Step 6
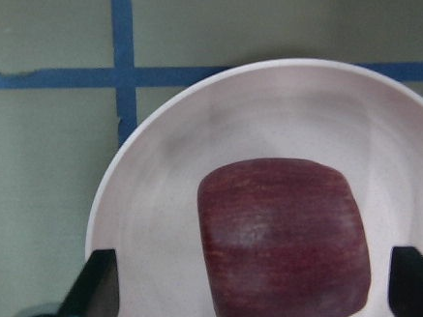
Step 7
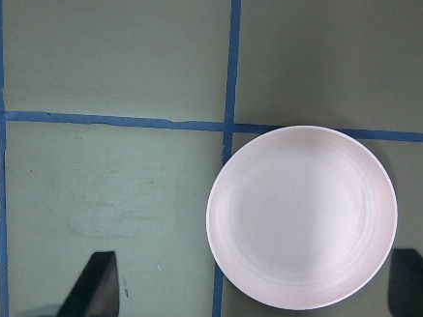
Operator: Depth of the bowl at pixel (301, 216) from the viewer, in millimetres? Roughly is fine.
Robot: 491
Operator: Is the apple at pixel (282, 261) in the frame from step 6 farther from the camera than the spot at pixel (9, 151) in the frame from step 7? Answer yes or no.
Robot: No.
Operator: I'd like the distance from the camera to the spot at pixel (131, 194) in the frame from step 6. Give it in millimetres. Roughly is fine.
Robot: 226
